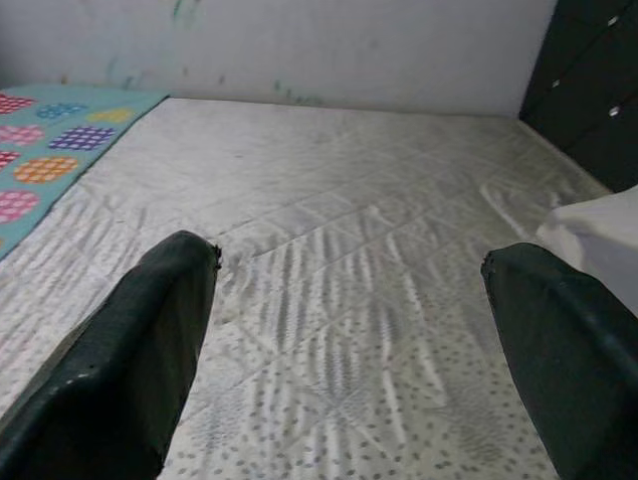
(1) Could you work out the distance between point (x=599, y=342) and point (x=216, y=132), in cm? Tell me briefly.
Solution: About 116.2 cm apart.
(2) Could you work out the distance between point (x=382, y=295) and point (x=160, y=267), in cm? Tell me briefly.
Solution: About 58.9 cm apart.
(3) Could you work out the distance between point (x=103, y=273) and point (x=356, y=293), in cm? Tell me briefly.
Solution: About 40.1 cm apart.
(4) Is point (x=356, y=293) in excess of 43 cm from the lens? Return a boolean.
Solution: true
